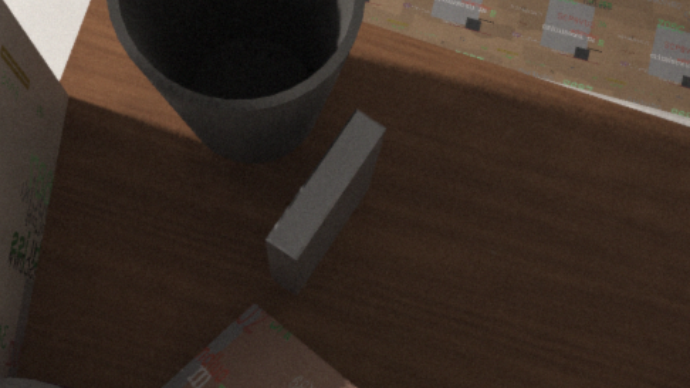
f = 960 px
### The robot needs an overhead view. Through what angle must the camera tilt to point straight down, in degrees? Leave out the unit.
14

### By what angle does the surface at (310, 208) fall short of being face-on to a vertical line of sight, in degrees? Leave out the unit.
0

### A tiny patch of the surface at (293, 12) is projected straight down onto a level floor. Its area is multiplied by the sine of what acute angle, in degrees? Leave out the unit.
7

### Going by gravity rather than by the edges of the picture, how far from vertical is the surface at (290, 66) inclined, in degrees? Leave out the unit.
89

